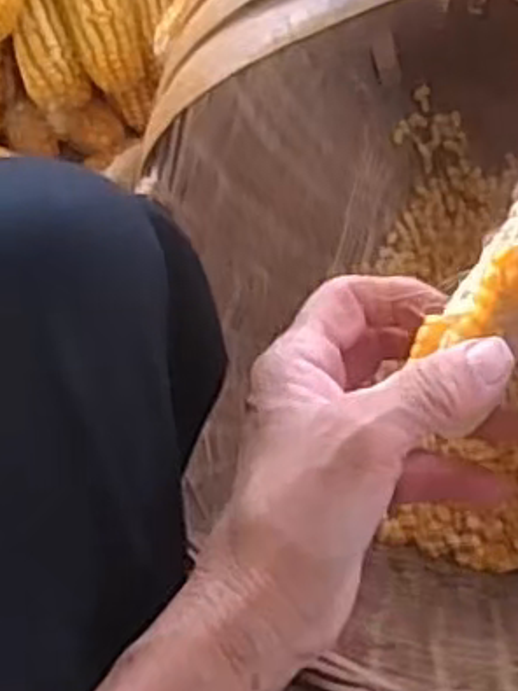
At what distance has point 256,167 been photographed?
676mm

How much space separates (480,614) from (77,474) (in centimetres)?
37.4

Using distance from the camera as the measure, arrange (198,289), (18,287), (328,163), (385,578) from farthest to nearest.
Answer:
(328,163) > (385,578) > (198,289) > (18,287)

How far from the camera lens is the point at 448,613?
630mm

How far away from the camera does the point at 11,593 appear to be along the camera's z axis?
321 mm

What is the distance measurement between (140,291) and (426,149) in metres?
0.47

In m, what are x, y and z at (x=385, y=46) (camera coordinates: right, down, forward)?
(0.093, -0.220, 0.760)

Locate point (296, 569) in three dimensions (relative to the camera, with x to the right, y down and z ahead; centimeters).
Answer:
(1.2, 6.4, 32.1)

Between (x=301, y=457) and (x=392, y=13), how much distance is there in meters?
0.51

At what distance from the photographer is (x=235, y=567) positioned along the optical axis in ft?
1.07

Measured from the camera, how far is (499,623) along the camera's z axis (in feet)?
2.06

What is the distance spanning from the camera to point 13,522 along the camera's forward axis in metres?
0.32

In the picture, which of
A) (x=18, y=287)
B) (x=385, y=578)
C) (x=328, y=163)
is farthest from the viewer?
(x=328, y=163)

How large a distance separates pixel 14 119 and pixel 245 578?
569 millimetres

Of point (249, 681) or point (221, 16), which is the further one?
point (221, 16)

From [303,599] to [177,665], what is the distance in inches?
1.56

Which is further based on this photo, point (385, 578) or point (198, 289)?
point (385, 578)

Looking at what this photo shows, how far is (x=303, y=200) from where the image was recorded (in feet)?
2.36

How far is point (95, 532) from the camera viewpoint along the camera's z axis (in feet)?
1.08

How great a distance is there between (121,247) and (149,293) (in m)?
0.02

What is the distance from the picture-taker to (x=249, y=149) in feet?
2.18

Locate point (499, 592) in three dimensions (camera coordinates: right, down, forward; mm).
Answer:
(145, 146, 656)

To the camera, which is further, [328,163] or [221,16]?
[328,163]
